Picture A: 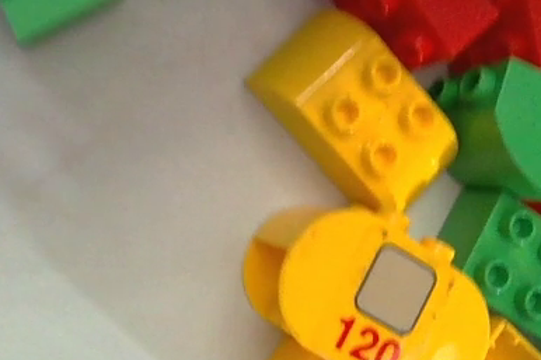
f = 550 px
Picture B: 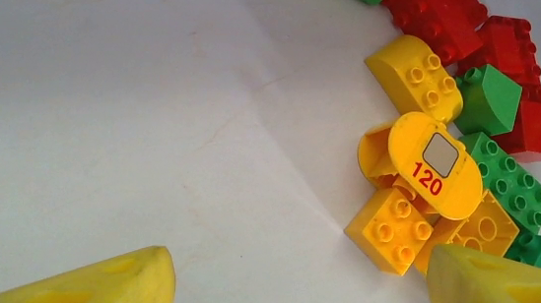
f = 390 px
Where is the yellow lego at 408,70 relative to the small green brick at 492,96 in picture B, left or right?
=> Left
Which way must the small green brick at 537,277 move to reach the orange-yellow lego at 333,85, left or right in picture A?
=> Left
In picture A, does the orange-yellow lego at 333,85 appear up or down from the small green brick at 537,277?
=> Up
